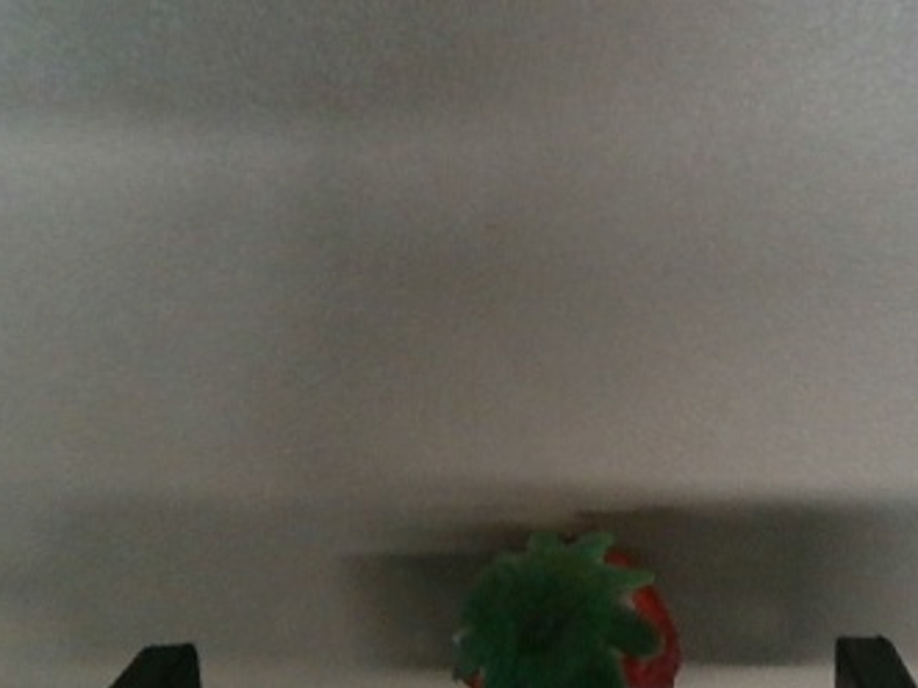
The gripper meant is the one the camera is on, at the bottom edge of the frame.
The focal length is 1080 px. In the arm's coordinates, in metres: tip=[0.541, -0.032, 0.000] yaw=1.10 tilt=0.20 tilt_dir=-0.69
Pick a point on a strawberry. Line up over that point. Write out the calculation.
Strawberry: at (569, 656)
Going straight down, the gripper lands at: (521, 661)
Offset right in the image ≈ 0.009 m
Offset up in the image ≈ 0.011 m
Image right, in the arm's axes = (cos(yaw), sin(yaw)) = (cos(1.10), sin(1.10)) = (0.454, 0.891)
Image up, in the arm's axes = (-sin(yaw), cos(yaw)) = (-0.891, 0.454)
Move = offset right · image right + offset up · image up = 0.009 · (0.454, 0.891) + 0.011 · (-0.891, 0.454) = (-0.006, 0.013) m
New position = tip + move = (0.541, -0.032) + (-0.006, 0.013) = (0.535, -0.019) m
Length of the move = √((-0.006)² + 0.013²) = 0.014 m
Lined up already (within 0.02 m)? 0.014 < 0.02, so yes
